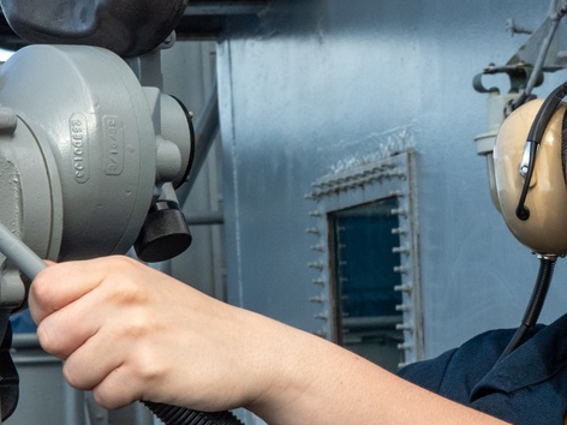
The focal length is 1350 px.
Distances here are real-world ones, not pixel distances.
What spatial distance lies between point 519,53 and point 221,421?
1.41 metres

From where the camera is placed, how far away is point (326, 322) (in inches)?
132

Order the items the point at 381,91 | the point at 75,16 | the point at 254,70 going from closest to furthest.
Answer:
the point at 75,16
the point at 381,91
the point at 254,70

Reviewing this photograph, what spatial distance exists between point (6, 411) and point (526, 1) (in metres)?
1.52

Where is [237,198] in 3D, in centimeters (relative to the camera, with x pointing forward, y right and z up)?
(421, -14, 4)

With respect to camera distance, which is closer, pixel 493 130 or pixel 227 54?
pixel 493 130

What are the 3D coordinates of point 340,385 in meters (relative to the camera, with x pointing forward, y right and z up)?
(0.82, 0.03, -0.11)

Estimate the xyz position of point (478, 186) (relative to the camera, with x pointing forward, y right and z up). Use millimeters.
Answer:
(2472, 360, 48)

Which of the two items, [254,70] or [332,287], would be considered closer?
[332,287]

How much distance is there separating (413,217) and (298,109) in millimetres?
895

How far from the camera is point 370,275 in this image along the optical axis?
10.4ft

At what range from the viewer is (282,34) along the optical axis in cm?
371

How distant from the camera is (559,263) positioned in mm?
2143

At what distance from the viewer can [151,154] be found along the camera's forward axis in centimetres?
98

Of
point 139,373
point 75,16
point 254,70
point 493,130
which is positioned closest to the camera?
point 139,373

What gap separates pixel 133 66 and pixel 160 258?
15 cm

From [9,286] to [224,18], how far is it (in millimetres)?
3337

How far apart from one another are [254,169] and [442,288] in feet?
4.76

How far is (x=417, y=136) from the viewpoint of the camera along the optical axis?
280 cm

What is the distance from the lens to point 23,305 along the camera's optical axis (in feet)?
3.04

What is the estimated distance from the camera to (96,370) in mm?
757

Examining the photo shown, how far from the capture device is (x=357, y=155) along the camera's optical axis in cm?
316

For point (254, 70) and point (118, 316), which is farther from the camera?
point (254, 70)
